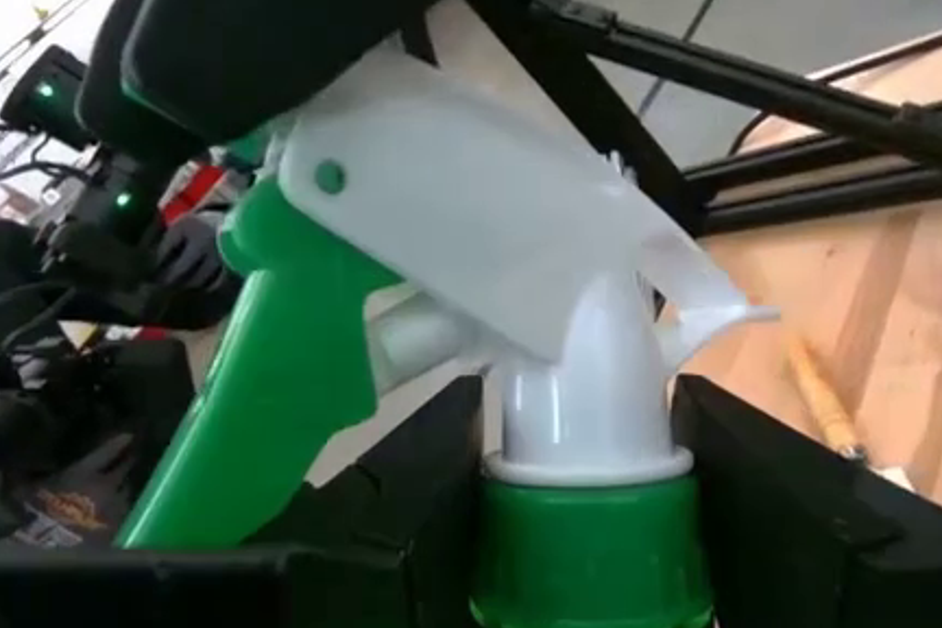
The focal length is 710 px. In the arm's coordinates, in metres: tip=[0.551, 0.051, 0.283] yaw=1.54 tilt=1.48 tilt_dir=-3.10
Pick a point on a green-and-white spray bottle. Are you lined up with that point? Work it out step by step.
Green-and-white spray bottle: at (421, 190)
Where the gripper would land if lowered vertically: (573, 405)
Error right in the image ≈ 0.006 m (measured parallel to the ground, though from here the point appears left of the landing spot)
Error up in the image ≈ -0.006 m (measured parallel to the ground, though from here the point appears above the landing spot)
Image right, in the arm's axes = (cos(yaw), sin(yaw)) = (cos(1.54), sin(1.54)) = (0.031, 1.000)
Image up, in the arm's axes = (-sin(yaw), cos(yaw)) = (-1.000, 0.031)
Move = error right × image right + error up × image up = 0.006 × (0.031, 1.000) + (-0.006) × (-1.000, 0.031) = (0.006, 0.006) m
New position = tip + move = (0.551, 0.051) + (0.006, 0.006) = (0.557, 0.057) m
Distance to move = √(0.006² + 0.006²) = 0.008 m
Lined up (within 0.02 m)? 0.008 < 0.02, so yes
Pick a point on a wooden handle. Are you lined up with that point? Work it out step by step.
Wooden handle: at (818, 395)
Where the gripper would land if lowered vertically: (573, 405)
Error right in the image ≈ 0.020 m
Error up in the image ≈ 0.234 m
Image right, in the arm's axes = (cos(yaw), sin(yaw)) = (cos(1.54), sin(1.54)) = (0.031, 1.000)
Image up, in the arm's axes = (-sin(yaw), cos(yaw)) = (-1.000, 0.031)
Move = error right × image right + error up × image up = 0.020 × (0.031, 1.000) + 0.234 × (-1.000, 0.031) = (-0.233, 0.027) m
New position = tip + move = (0.551, 0.051) + (-0.233, 0.027) = (0.318, 0.078) m
Distance to move = √((-0.233)² + 0.027²) = 0.235 m
Lined up (within 0.02 m)? 0.235 ≥ 0.02, so no
